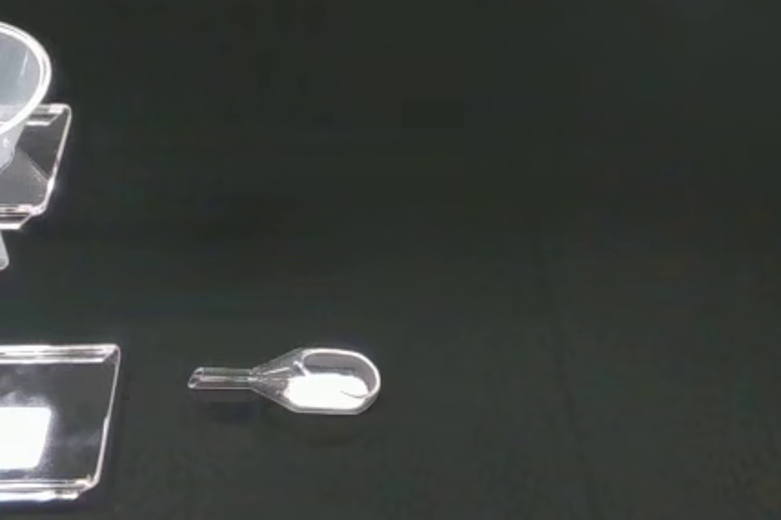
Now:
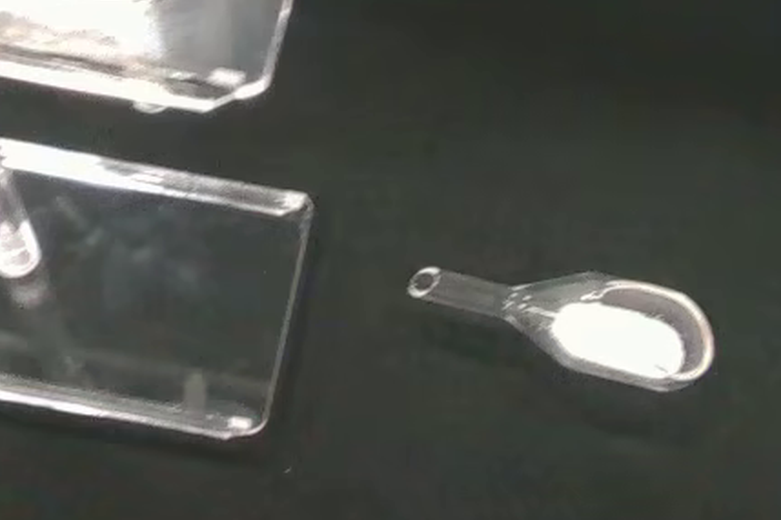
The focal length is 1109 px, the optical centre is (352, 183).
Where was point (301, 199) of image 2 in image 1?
[113, 347]
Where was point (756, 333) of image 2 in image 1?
[413, 375]
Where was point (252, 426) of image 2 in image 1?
[88, 483]
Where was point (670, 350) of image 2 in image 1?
[357, 390]
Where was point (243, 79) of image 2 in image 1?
[34, 206]
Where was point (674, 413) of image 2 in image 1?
[363, 427]
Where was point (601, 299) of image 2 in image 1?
[305, 363]
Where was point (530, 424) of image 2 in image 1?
[274, 450]
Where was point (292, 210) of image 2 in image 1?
[107, 355]
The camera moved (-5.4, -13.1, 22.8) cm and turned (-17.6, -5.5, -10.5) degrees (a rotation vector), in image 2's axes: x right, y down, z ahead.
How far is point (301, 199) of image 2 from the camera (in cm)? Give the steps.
Match in image 1: (113, 347)
Lens distortion: small
With the camera's turn undone = (113, 347) rotated by (17.6, 5.5, 10.5) degrees = (227, -31)
Parallax in y = -31 − 199 = -230 px
Pixels from centre = -31 − 183 = -214 px
Depth = (focal length × move down − pixels from centre × move ahead) ÷ parallax = (1109 × (-13.1) − (-214) × 22.8) ÷ (-230) = (-14527.9 − (-4879.2)) ÷ (-230) = -9648.7 ÷ (-230) = 42.0 cm
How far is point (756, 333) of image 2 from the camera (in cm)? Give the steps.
Match in image 1: (413, 375)
Lens distortion: small
With the camera's turn undone = (413, 375) rotated by (17.6, 5.5, 10.5) degrees = (515, 51)
Parallax in y = 51 − 333 = -282 px
Pixels from centre = 51 − 183 = -132 px
Depth = (focal length × move down − pixels from centre × move ahead) ÷ parallax = (1109 × (-13.1) − (-132) × 22.8) ÷ (-282) = (-14527.9 − (-3009.6)) ÷ (-282) = -11518.3 ÷ (-282) = 40.8 cm
